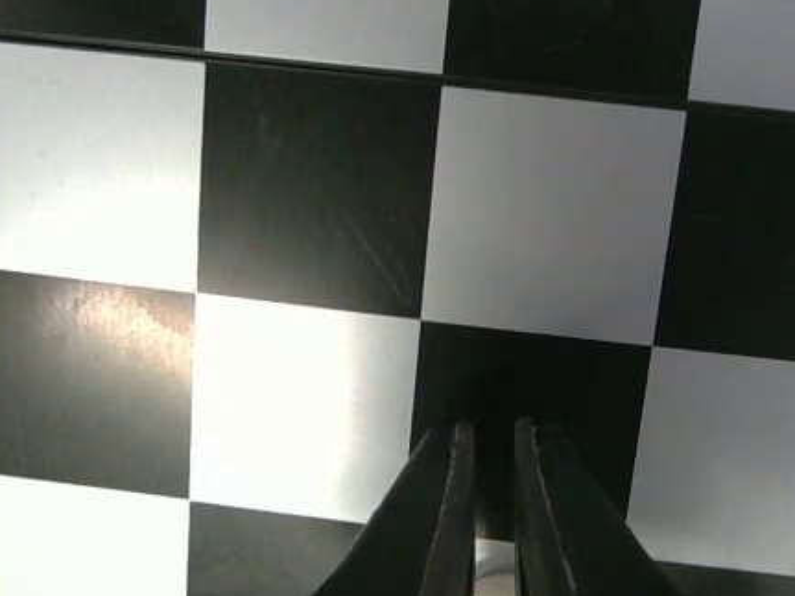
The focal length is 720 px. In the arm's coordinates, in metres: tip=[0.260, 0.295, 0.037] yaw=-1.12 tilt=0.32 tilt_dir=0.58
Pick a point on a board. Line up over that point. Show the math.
Board: at (367, 106)
Going straight down, the gripper lands at: (495, 447)
Offset right in the image ≈ -0.017 m
Offset up in the image ≈ 0.048 m
Image right, in the arm's axes = (cos(yaw), sin(yaw)) = (cos(-1.12), sin(-1.12)) = (0.436, -0.900)
Image up, in the arm's axes = (-sin(yaw), cos(yaw)) = (0.900, 0.436)
Move = offset right * image right + offset up * image up = -0.017 * (0.436, -0.900) + 0.048 * (0.900, 0.436) = (0.036, 0.036) m
New position = tip + move = (0.260, 0.295) + (0.036, 0.036) = (0.296, 0.331) m
Length of the move = sqrt(0.036^2 + 0.036^2) = 0.051 m
Lined up to begin with (within 0.02 m)? 0.051 >= 0.02, so no
